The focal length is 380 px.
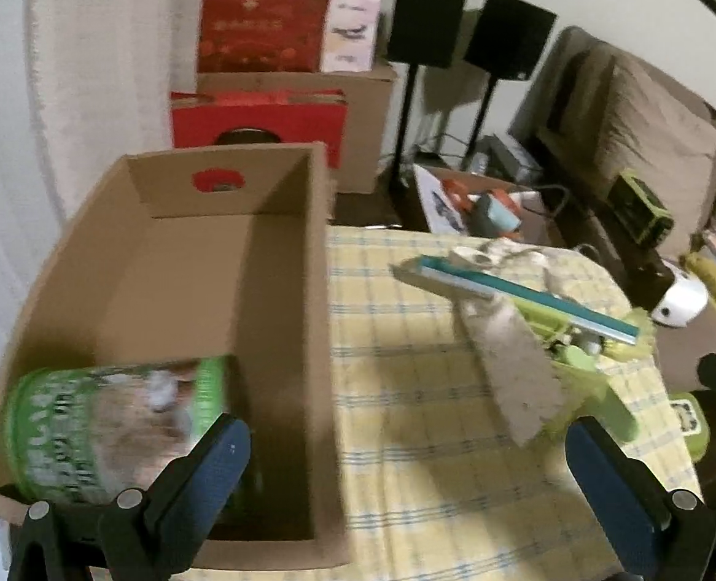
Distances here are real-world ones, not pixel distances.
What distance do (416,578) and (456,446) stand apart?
0.11m

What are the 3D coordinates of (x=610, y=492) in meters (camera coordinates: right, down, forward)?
(0.059, 0.049, 0.066)

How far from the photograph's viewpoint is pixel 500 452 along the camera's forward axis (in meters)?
0.26

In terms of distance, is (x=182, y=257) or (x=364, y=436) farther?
(x=182, y=257)

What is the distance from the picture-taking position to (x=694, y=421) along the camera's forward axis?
0.61 m

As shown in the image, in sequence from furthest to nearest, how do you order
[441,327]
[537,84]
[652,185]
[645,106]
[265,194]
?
1. [537,84]
2. [652,185]
3. [645,106]
4. [265,194]
5. [441,327]

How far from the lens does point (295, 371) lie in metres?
0.29

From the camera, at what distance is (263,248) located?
0.39 metres

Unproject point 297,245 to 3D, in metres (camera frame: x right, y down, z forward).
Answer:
(-0.064, -0.048, 0.394)

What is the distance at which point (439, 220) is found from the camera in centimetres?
70.3

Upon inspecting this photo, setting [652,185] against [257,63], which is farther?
[652,185]

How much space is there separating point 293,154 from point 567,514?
41.2 cm

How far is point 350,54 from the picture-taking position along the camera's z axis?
613 millimetres

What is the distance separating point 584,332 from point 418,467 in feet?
0.73

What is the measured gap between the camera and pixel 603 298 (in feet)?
1.33

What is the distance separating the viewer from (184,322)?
0.32 metres

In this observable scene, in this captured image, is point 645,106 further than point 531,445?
Yes

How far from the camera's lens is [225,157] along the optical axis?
36.1 cm

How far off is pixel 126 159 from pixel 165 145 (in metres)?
0.12

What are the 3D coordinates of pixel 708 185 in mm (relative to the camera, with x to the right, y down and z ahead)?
(1208, -400, 864)

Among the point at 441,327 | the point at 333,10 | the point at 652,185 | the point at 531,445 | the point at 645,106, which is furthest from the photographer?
the point at 652,185

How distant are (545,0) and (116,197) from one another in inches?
44.37

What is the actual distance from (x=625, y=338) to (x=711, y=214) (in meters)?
1.24
